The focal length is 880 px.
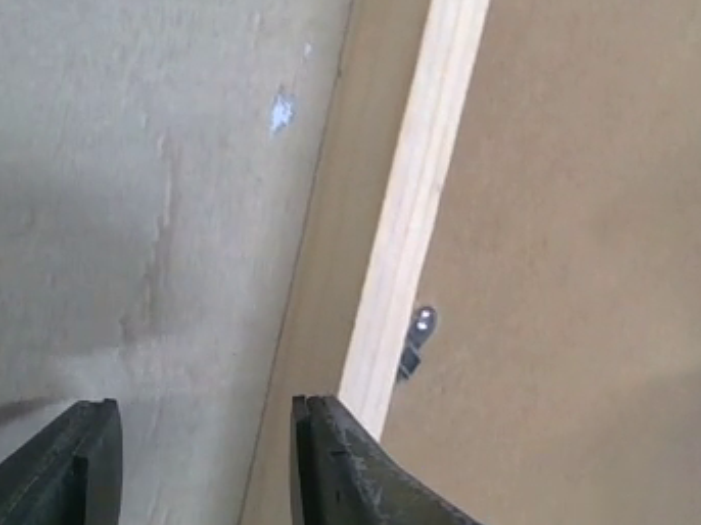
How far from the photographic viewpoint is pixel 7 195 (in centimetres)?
13.5

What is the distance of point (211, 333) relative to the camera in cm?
17.0

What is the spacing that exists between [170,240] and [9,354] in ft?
0.114

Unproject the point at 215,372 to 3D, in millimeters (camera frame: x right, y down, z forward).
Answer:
(-27, 22, 174)

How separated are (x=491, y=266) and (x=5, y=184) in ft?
0.378

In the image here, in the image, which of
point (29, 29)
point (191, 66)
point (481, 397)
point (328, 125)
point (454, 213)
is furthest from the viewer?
point (481, 397)

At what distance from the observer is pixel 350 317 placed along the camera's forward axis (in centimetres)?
17.2

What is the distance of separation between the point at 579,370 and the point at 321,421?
0.453ft

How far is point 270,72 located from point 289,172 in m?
0.020

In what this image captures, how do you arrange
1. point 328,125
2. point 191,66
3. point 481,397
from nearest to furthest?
point 191,66, point 328,125, point 481,397

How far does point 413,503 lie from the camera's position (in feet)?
0.316

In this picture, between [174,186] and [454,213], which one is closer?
[174,186]

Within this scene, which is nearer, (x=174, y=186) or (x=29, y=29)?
(x=29, y=29)

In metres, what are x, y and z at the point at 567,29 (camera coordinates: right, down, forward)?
(0.047, -0.051, 0.200)

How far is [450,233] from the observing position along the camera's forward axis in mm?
196

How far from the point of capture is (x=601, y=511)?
0.280 metres

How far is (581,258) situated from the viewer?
0.231 m

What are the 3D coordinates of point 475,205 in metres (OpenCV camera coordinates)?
(0.027, -0.013, 0.198)

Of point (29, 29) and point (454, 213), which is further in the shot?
point (454, 213)

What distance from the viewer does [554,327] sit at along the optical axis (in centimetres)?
23.3

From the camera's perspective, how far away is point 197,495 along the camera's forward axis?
0.180 meters

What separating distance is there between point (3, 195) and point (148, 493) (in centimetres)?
7.0

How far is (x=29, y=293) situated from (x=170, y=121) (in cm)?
3.8
